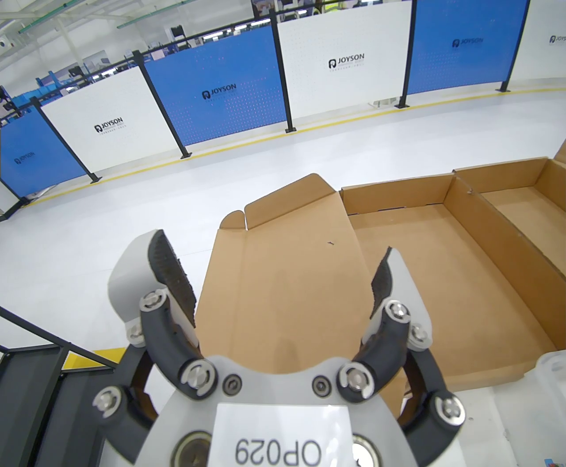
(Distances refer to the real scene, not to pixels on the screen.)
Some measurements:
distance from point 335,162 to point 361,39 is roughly 1.4 meters
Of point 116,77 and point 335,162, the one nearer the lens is point 335,162.
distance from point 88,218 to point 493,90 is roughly 4.9 meters
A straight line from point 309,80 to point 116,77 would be 2.2 meters long.
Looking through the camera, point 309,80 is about 2.3 meters away.
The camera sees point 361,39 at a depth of 2.0 meters.
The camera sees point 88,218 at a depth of 2.1 meters.
